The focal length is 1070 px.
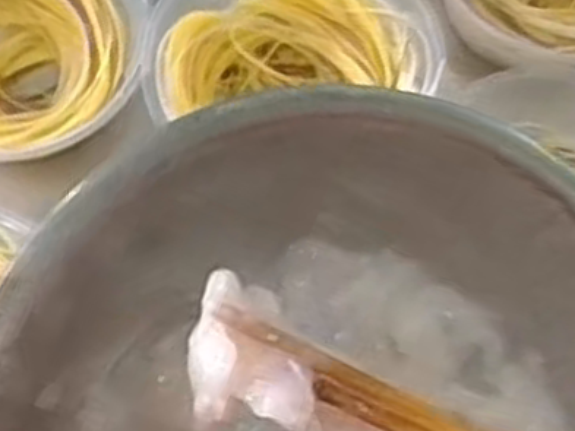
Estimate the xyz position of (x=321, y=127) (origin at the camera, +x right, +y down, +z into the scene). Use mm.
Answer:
(11, -30, 375)

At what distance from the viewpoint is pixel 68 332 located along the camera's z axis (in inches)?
15.51

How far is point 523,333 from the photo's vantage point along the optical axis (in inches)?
17.85

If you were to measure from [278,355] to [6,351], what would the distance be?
0.275 feet

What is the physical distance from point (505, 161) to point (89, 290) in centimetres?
15.7

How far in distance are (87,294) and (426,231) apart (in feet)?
0.464

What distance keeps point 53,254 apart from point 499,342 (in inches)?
8.48

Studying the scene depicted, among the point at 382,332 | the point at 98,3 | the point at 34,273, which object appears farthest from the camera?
the point at 98,3

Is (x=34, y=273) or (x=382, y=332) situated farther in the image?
(x=382, y=332)

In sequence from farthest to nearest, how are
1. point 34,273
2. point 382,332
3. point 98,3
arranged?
point 98,3 > point 382,332 > point 34,273

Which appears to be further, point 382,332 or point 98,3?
point 98,3

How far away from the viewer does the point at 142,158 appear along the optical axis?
1.134ft

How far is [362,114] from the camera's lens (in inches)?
14.76

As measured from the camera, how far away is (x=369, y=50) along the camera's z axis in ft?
2.105

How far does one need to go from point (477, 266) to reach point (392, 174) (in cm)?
5.8

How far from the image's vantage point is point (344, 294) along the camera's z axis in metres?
0.457

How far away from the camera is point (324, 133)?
379mm

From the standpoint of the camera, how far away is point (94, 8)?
63.7 centimetres

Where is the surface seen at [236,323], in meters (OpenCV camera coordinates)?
(-0.016, 0.033, 0.328)

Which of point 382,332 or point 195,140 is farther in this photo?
point 382,332

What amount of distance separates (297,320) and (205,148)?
0.125m

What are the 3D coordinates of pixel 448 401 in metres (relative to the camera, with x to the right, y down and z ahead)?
(0.067, 0.078, 0.455)

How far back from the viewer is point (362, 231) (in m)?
0.450
